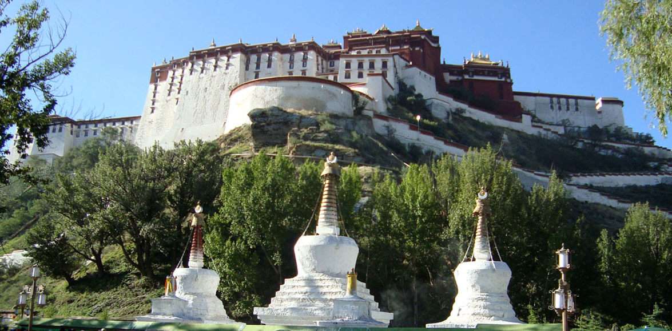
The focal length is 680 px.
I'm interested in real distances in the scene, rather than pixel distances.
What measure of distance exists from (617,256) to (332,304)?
13399 millimetres

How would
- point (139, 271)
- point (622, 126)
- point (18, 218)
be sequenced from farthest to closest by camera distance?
point (622, 126) > point (18, 218) > point (139, 271)

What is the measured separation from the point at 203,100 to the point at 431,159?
23104 mm

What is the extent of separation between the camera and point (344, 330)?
12.6 meters

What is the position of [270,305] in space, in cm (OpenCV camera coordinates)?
(-163, 348, 1702)

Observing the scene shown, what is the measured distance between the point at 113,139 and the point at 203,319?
47.3 m

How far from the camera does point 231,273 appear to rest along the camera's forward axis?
24.4 m

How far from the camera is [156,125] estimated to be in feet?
201

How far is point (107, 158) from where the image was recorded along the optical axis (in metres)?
31.5

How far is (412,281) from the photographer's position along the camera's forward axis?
2533 cm

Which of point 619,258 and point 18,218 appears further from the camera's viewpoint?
point 18,218

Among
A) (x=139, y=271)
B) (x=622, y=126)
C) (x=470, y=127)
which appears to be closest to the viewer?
(x=139, y=271)

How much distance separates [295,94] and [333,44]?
23.9 metres

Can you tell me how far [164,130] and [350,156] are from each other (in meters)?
26.3

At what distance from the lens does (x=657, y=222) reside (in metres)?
27.5

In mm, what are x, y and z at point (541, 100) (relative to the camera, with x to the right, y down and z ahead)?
(20449, -6447, 68000)

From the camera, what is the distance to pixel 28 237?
30.5 meters

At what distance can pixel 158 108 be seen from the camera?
204 feet

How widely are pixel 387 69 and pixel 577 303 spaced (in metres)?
35.9

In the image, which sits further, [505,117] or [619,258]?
[505,117]

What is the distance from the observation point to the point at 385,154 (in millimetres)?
41594

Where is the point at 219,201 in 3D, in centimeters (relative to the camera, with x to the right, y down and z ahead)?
(-508, 159, 2998)

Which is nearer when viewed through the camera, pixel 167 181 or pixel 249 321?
pixel 249 321
